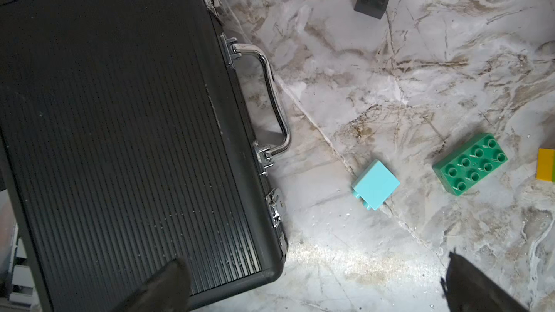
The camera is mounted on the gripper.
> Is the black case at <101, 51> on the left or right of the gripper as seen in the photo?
left
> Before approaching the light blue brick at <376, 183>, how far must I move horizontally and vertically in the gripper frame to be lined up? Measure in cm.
right: 6.1 centimeters, then down: 8.5 centimeters
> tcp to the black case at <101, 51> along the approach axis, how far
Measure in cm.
around 16.2 centimeters
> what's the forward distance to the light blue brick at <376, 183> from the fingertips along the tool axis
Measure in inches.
around 5.9 inches
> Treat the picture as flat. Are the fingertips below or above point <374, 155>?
below
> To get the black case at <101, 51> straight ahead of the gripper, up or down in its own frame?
up
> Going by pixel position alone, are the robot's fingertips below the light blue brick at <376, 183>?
yes
